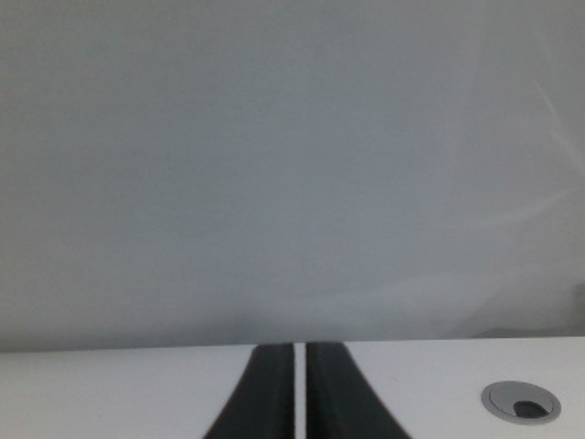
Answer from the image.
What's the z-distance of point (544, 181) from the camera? 64.4cm
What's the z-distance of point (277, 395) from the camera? 11.4cm
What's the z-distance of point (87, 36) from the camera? 55.2cm
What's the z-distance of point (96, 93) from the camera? 56.8cm
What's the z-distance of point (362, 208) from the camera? 62.9cm
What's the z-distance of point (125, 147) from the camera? 58.6cm
